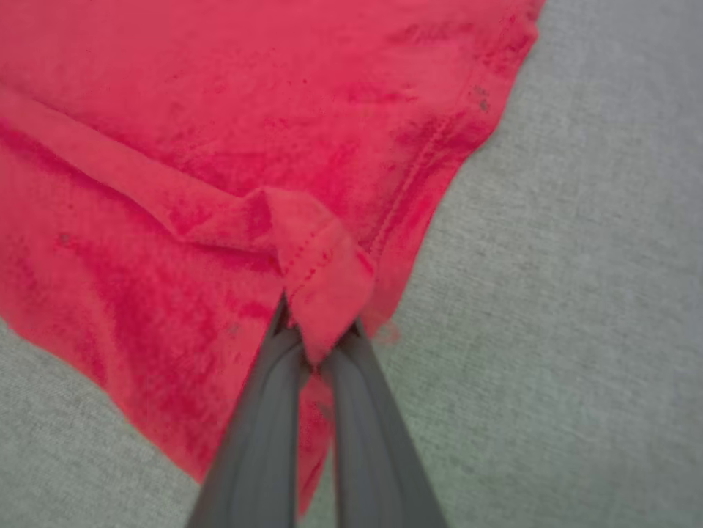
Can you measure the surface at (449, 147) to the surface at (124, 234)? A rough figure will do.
13 cm
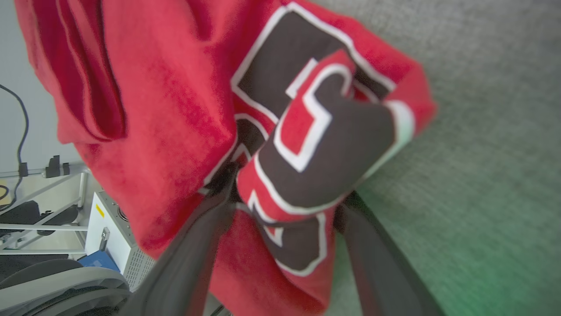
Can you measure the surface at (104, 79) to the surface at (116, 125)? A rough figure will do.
3 cm
